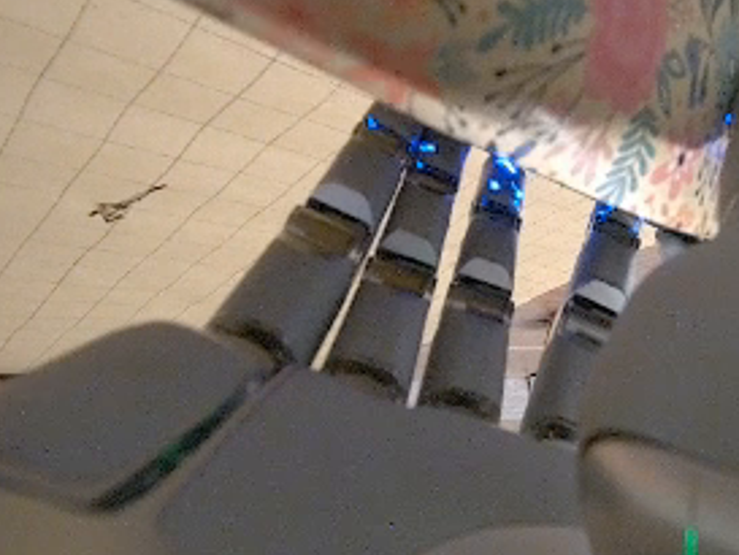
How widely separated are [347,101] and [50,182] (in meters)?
0.109

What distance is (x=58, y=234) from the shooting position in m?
0.278

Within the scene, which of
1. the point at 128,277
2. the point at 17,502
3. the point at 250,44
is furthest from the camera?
the point at 128,277

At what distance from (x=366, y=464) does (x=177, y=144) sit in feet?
0.585

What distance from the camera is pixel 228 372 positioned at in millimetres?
78

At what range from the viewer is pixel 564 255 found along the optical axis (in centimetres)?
33.3

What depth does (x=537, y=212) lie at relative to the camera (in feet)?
0.937

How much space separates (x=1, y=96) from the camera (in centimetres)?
20.3

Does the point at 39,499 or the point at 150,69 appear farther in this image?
the point at 150,69

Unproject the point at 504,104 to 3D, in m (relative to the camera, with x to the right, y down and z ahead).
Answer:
(0.021, -0.024, 0.089)

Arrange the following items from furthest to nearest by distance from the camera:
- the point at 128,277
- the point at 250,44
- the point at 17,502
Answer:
the point at 128,277
the point at 250,44
the point at 17,502

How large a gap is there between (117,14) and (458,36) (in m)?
0.121

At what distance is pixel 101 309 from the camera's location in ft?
1.164

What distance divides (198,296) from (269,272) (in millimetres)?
246

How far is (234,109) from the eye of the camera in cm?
20.9

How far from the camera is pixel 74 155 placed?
23.0 cm

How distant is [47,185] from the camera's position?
0.247 meters

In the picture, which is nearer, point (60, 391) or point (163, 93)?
point (60, 391)

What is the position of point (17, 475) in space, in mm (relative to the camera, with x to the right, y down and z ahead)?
(-30, 16, 65)

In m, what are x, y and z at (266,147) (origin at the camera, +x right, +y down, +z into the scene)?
(-0.033, -0.042, 0.228)

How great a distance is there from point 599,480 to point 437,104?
55 mm
